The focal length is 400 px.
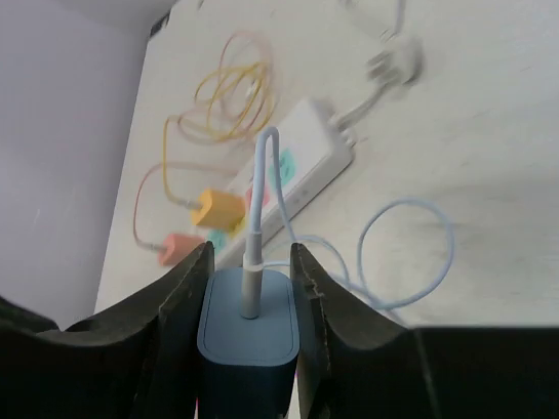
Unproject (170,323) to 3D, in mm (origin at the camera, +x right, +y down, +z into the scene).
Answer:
(-24, 25, 87)

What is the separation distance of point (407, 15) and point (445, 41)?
5.2cm

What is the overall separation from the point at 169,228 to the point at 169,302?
563 mm

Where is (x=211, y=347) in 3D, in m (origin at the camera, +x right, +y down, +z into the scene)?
(-0.018, 0.036, 0.104)

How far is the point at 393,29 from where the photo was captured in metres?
0.350

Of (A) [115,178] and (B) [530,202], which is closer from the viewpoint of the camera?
(B) [530,202]

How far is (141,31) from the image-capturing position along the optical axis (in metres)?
0.942

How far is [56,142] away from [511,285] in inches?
35.27

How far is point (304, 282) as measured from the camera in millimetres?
107

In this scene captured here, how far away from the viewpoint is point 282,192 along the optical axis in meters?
0.379

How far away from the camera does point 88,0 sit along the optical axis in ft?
2.769

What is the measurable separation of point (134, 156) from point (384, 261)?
668 mm

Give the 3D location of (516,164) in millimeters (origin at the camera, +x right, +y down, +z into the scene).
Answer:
(148, -28, 252)

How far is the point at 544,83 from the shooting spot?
24.8 centimetres

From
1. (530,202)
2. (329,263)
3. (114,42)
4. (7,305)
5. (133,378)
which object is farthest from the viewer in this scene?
(114,42)

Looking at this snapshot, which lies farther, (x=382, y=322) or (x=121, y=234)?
(x=121, y=234)

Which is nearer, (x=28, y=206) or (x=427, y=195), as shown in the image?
(x=427, y=195)

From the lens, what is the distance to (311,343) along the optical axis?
9.2 centimetres

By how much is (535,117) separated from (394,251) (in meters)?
0.129

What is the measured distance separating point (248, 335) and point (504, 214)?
209mm

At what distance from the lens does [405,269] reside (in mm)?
299

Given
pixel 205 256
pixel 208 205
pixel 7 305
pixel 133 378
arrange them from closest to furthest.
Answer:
1. pixel 133 378
2. pixel 205 256
3. pixel 7 305
4. pixel 208 205

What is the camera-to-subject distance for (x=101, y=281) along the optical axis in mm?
861
